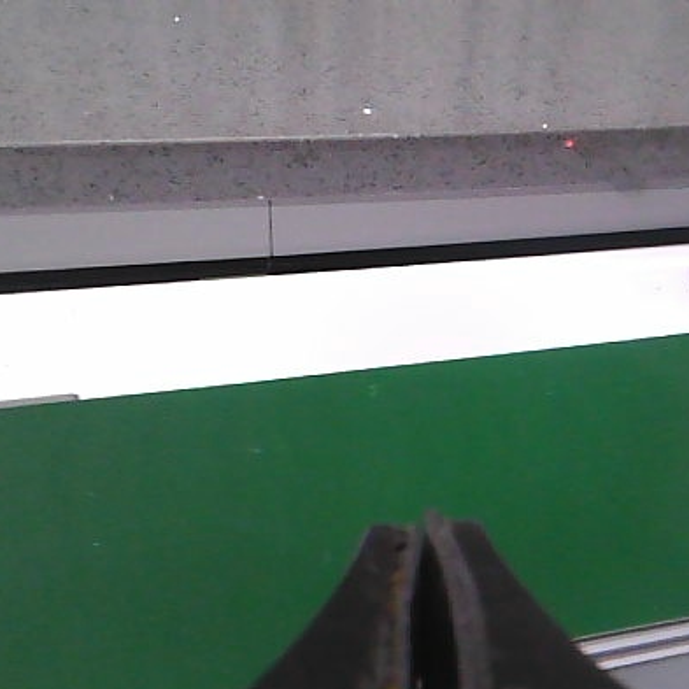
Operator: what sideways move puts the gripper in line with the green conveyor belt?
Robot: left 11.3 centimeters
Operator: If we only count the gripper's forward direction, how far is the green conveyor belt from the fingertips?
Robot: 16.9 centimeters
